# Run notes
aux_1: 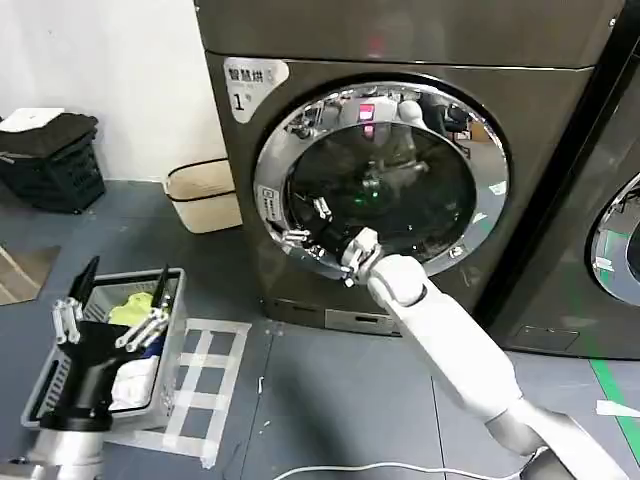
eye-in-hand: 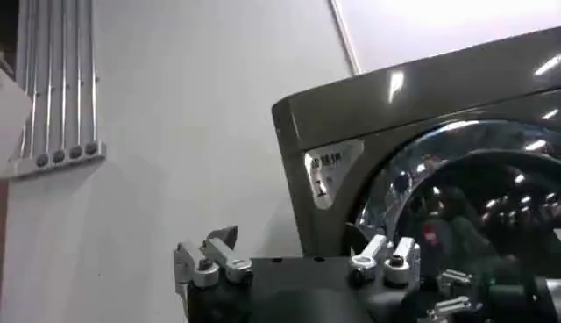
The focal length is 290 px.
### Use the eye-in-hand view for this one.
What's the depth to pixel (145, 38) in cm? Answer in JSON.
{"answer_cm": 175}

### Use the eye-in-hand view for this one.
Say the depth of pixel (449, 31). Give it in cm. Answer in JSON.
{"answer_cm": 149}

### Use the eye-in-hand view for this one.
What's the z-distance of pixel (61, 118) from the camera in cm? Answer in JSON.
{"answer_cm": 164}

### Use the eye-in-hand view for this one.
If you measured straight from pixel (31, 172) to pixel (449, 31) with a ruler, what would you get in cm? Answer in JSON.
{"answer_cm": 236}

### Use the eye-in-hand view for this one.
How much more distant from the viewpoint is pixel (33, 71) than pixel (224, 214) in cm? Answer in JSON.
{"answer_cm": 39}

